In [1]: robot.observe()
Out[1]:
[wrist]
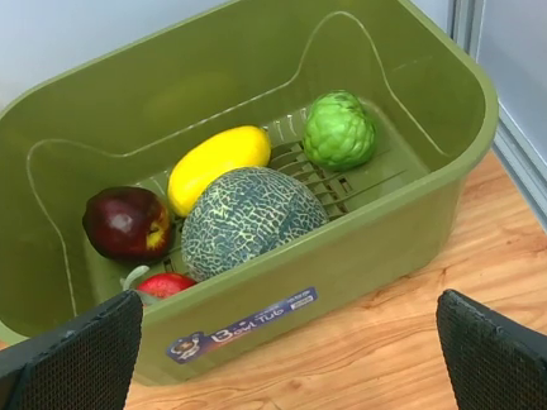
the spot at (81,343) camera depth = 4.3 in
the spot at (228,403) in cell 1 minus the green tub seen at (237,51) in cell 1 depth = -3.1 in
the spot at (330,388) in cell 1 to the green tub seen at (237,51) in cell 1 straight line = 13.0 in
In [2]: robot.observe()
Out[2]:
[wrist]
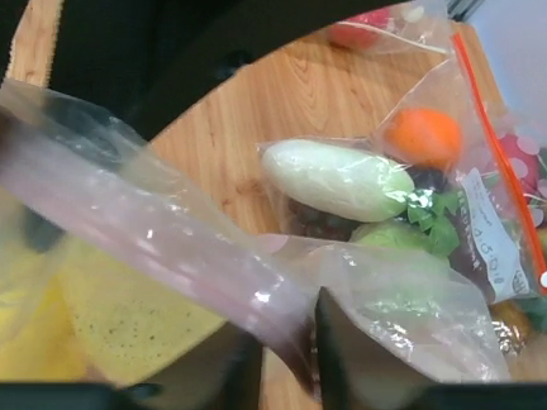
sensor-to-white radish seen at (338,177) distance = 15.4 in
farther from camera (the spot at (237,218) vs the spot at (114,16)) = the spot at (237,218)
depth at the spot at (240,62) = 4.2 in
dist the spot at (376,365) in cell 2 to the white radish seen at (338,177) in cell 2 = 12.3 in
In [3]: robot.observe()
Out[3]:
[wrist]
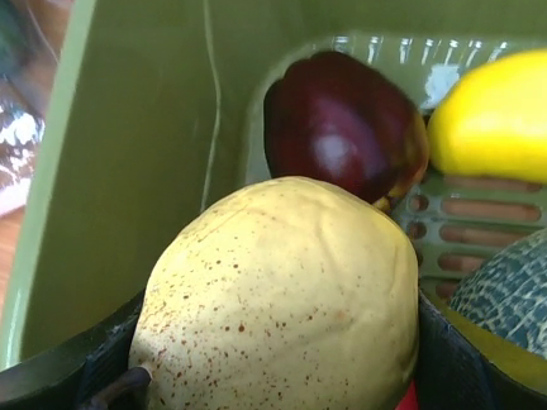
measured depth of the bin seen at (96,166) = 6.2 in
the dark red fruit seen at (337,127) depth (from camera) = 8.3 in
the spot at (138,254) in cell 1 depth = 18.0 in
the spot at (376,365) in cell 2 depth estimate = 3.3 in
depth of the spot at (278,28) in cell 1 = 19.5 in
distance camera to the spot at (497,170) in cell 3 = 9.0 in
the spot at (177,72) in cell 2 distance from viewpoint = 4.1 in
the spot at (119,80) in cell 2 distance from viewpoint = 4.4 in
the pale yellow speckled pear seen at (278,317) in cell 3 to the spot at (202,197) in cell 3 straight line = 5.3 in
